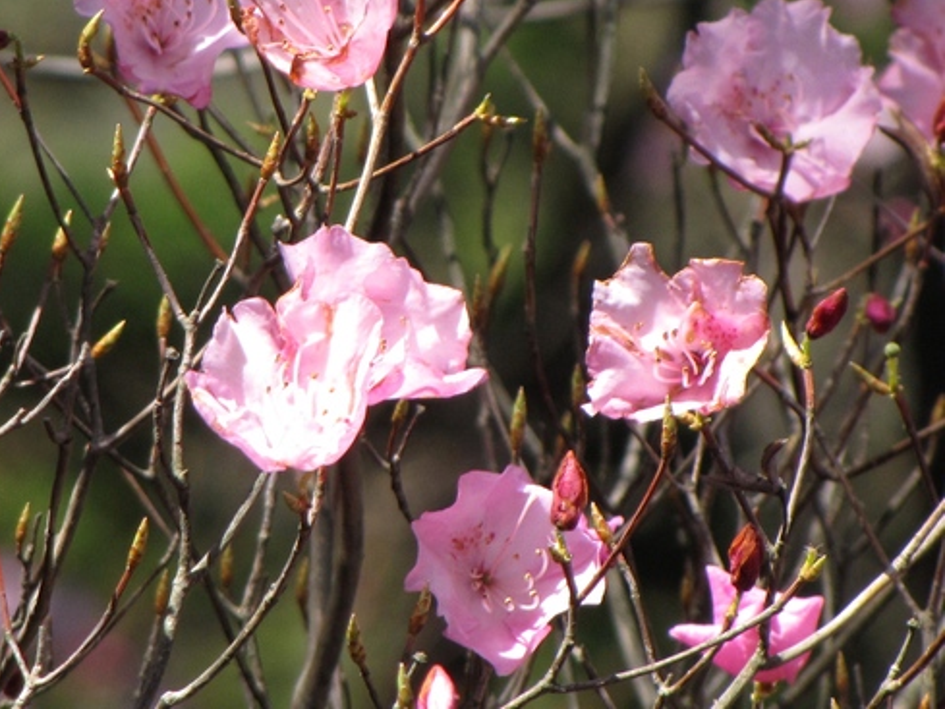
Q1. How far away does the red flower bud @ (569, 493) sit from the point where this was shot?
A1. Roughly 47.6 cm

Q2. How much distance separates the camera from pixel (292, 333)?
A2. Roughly 48.5 cm

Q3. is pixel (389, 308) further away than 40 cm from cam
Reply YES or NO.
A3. YES

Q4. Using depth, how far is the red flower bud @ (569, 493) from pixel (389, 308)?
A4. Roughly 5.4 cm

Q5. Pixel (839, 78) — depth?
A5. Roughly 58.5 cm

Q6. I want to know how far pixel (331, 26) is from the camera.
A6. Roughly 52.6 cm

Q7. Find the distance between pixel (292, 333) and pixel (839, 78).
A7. Roughly 18.0 cm

